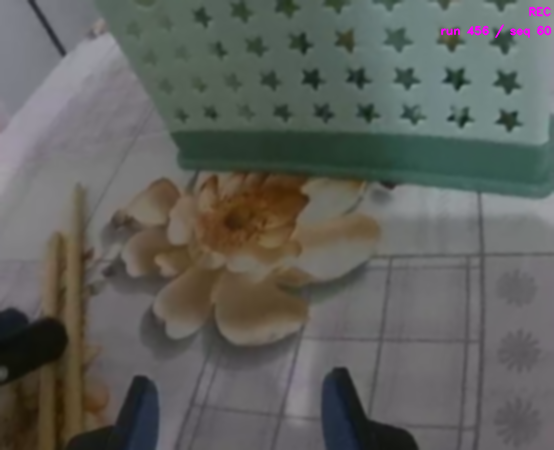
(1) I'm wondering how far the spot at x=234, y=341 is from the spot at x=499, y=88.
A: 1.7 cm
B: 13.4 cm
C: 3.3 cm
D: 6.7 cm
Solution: B: 13.4 cm
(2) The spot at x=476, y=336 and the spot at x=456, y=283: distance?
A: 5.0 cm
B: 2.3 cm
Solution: B: 2.3 cm
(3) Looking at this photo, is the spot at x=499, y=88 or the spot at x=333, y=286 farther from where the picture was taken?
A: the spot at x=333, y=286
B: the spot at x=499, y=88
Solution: A: the spot at x=333, y=286
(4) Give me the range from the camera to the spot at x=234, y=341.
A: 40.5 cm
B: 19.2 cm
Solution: B: 19.2 cm
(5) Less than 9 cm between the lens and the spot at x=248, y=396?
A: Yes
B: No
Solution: B: No
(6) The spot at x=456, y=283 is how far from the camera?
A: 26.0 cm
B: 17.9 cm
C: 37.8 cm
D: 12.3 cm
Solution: B: 17.9 cm
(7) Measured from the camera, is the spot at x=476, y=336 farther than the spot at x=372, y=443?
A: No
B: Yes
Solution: B: Yes
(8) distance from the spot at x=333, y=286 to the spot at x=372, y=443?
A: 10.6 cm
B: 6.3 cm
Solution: A: 10.6 cm
